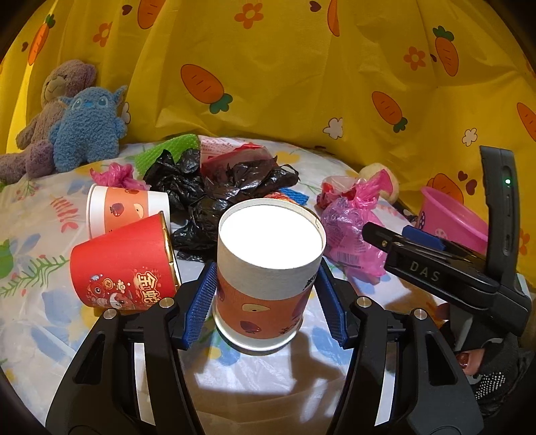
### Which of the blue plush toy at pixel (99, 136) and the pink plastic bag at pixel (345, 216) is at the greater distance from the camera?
blue plush toy

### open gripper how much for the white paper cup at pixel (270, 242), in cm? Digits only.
4.8

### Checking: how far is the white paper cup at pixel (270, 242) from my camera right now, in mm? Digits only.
94

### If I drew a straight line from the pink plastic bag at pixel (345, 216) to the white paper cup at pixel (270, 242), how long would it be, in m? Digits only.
0.133

